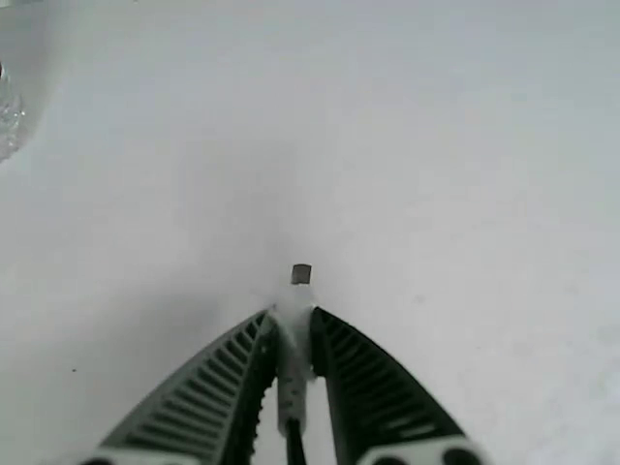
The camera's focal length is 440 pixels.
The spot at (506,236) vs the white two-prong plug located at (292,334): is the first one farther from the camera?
Yes.
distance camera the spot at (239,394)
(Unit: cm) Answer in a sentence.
The range from the camera to the spot at (239,394) is 9.3 centimeters.
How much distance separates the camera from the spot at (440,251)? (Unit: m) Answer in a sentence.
The spot at (440,251) is at a depth of 0.186 meters.
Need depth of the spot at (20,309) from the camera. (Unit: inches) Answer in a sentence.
The spot at (20,309) lies at roughly 6.4 inches from the camera.
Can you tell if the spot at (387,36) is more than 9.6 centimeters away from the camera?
Yes.
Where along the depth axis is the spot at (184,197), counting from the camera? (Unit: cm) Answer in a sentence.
Along the camera's viewing axis, the spot at (184,197) is 18.7 centimeters out.
